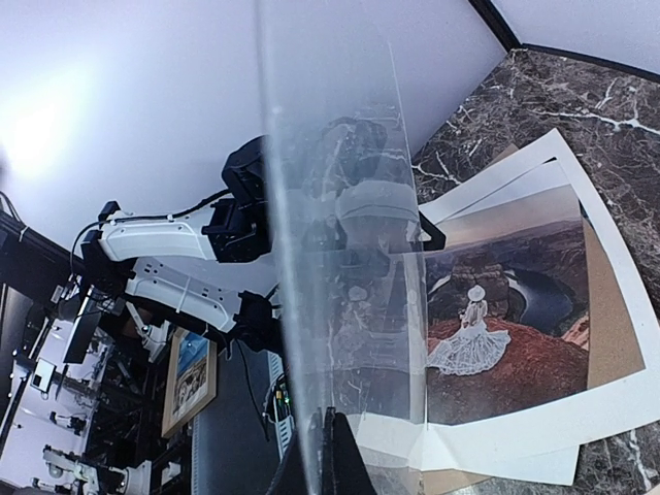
The spot at (192, 79) sits 57 cm from the camera.
The distance between the lens and the spot at (417, 146) is 72 cm.
From the camera, the spot at (467, 71) is more distant than the spot at (177, 17) by 14 cm.
